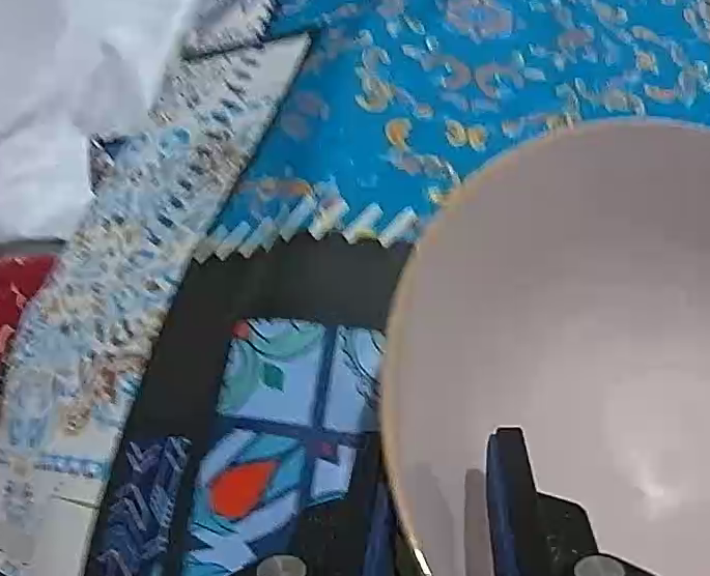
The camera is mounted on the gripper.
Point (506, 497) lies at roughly 9.3 centimetres from the camera.
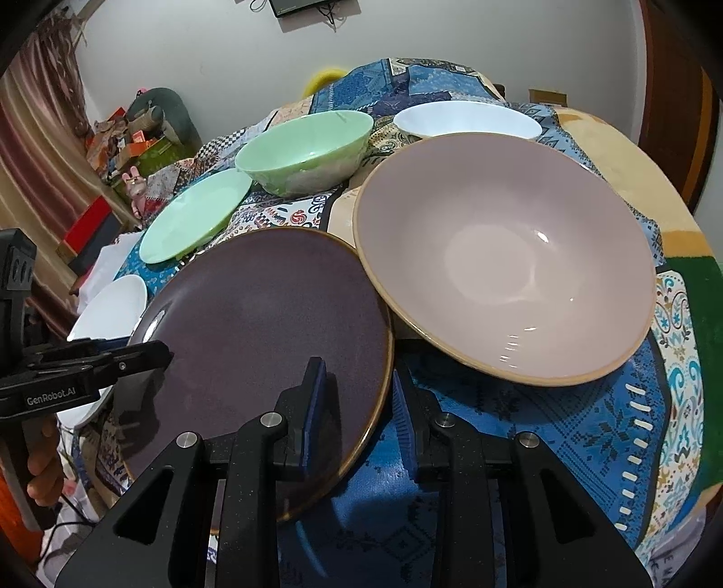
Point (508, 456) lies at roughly 6.2 centimetres from the camera.
